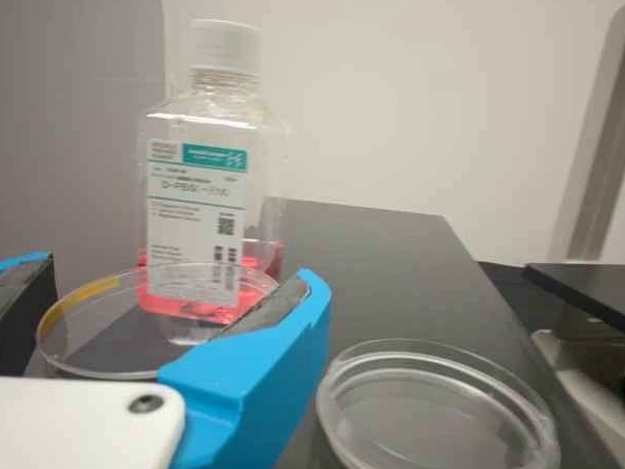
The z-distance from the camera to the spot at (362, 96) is 93.2 cm.
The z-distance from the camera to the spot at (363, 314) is 30.4 cm.
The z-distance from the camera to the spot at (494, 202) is 95.7 cm.
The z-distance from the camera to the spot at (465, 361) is 23.2 cm.
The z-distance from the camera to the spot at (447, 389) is 22.2 cm.
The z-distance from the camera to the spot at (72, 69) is 61.6 cm.
